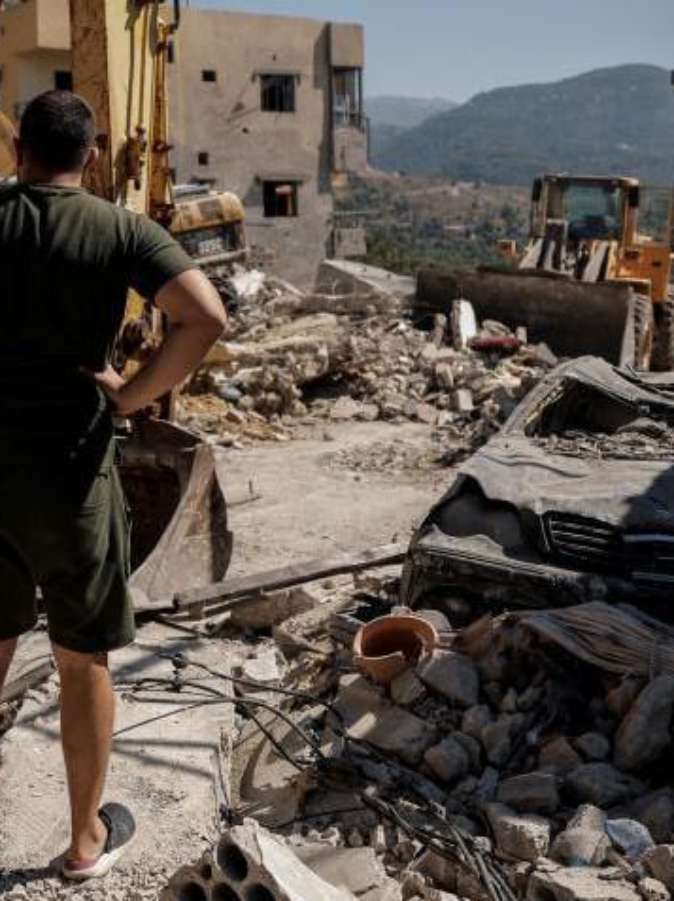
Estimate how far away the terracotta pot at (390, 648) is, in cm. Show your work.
Opposite edges: (356, 667), (427, 619)
Real size: about 33.3 cm
Size in pixels = sqrt((427 - 356)^2 + (667 - 619)^2) = 86 px
Focal length: about 1320 px
Distance from the camera = focal length * real size / size in pixels = 1320 * 33.3 / 86 = 511.1 cm
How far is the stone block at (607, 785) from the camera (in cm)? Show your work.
Opposite edges: (566, 775), (639, 792)
Real size: about 24.6 cm
Size in pixels = sqrt((639 - 566)^2 + (792 - 775)^2) = 75 px
Distance from the camera = focal length * real size / size in pixels = 1320 * 24.6 / 75 = 433.0 cm
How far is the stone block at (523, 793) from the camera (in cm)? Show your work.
Opposite edges: (495, 793), (560, 793)
Real size: about 21.2 cm
Size in pixels = 560 - 495 = 65 px
Distance from the camera = focal length * real size / size in pixels = 1320 * 21.2 / 65 = 430.5 cm
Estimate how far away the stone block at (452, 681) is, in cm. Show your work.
Opposite edges: (418, 677), (479, 677)
Real size: about 22.6 cm
Size in pixels = 479 - 418 = 61 px
Distance from the camera = focal length * real size / size in pixels = 1320 * 22.6 / 61 = 489.0 cm
